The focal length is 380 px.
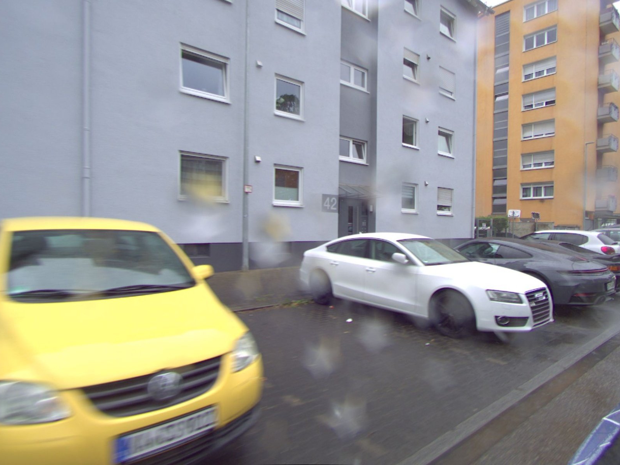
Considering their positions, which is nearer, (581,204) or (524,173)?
(581,204)

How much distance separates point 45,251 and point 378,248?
16.8ft

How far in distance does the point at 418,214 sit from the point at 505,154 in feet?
89.1

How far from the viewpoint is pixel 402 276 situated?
19.9 feet

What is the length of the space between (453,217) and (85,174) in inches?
624

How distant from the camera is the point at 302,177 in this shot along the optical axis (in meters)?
12.7

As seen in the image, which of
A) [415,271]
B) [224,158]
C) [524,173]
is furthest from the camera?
[524,173]

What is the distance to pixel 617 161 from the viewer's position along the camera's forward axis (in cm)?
3985

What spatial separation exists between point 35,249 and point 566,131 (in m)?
41.0

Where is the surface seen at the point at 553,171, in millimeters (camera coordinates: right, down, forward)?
(22201, -5356, 35223)

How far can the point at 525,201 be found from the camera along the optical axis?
3706cm

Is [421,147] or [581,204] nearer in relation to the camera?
[421,147]

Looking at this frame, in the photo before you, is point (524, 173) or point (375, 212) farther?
point (524, 173)

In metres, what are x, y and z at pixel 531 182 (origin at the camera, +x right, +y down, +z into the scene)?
(21.17, -4.62, 36.88)

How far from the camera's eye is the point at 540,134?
36.3 metres

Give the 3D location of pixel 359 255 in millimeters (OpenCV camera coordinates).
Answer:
(897, 401, 6953)

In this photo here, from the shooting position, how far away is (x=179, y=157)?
10.1 meters

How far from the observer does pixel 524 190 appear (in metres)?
37.4

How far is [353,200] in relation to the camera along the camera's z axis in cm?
1475

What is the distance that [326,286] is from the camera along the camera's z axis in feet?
24.5

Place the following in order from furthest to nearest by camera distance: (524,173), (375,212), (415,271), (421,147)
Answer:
(524,173) → (421,147) → (375,212) → (415,271)

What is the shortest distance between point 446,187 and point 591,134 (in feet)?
80.7

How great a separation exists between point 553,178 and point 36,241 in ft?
133
